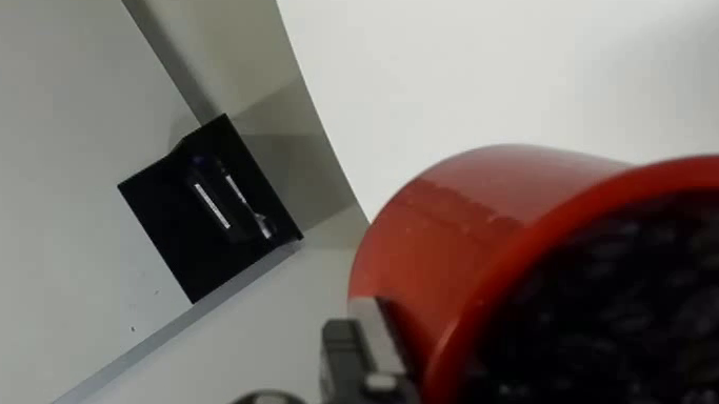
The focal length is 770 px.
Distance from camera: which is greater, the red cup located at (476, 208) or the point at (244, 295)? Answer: The point at (244, 295).
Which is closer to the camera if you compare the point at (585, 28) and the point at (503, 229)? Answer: The point at (503, 229).
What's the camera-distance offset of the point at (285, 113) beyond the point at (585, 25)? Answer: 86.6 centimetres.
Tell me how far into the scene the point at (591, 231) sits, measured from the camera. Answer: 15.4 centimetres.
